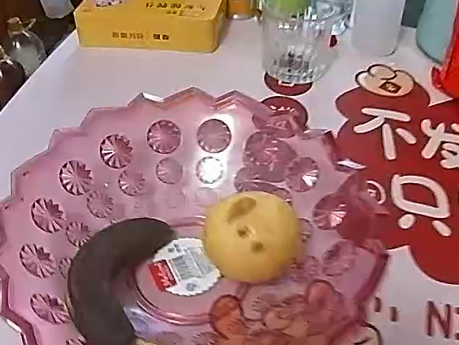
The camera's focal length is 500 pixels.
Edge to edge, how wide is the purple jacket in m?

I can't see the purple jacket here.

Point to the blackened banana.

(110, 278)

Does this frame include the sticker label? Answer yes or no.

yes

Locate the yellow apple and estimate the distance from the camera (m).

(252, 237), 0.331m

